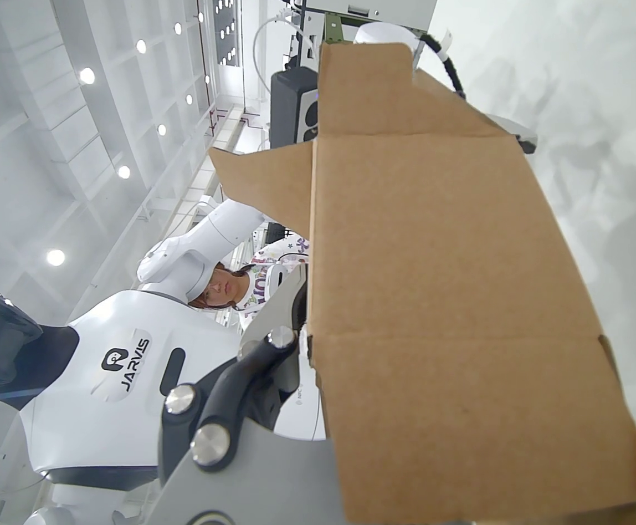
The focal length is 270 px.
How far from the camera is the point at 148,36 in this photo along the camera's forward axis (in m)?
4.27

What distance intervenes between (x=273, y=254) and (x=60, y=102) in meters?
4.70

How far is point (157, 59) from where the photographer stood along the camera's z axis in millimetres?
4623

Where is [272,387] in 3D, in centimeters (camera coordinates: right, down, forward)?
(-1.4, 3.7, 8.0)

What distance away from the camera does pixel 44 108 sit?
320.2 cm

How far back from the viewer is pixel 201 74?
233.60 inches

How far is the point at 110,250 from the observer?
173.74 inches

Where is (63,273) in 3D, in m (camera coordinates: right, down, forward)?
(-3.863, 0.164, 3.866)

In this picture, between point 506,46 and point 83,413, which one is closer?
point 506,46

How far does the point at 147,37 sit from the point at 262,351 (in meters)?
6.45

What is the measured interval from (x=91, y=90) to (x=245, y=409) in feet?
19.16

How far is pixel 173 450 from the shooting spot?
0.06 metres

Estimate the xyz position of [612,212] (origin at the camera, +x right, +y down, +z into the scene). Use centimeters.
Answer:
(21.6, -3.7, 17.1)

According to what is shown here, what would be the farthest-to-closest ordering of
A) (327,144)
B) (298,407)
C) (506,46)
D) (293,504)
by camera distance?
(298,407) → (506,46) → (327,144) → (293,504)

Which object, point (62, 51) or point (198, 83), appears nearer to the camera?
point (62, 51)

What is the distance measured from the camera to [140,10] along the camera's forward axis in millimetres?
3924

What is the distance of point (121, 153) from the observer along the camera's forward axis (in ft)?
14.86

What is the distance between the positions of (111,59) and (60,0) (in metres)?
0.91

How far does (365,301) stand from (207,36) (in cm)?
778.4

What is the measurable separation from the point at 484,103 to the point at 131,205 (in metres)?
6.00

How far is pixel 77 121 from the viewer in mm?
3719

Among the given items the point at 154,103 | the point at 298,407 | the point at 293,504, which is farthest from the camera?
the point at 154,103

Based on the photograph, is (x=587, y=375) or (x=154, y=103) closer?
(x=587, y=375)
